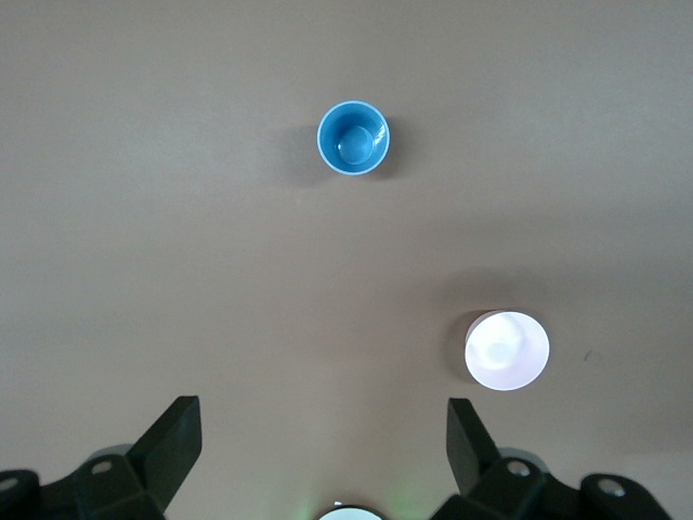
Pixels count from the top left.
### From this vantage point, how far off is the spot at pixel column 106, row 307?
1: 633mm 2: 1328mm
1

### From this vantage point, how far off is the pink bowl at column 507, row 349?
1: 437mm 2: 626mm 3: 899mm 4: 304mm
2

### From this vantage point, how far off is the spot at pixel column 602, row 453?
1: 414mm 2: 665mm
2

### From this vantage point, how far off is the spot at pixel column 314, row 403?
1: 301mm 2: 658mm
2

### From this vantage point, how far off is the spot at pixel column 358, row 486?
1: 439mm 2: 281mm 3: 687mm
3

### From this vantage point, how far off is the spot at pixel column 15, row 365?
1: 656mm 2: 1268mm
1

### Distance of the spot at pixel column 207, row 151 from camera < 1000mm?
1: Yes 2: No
1

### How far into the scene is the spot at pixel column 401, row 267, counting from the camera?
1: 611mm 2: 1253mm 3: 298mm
1

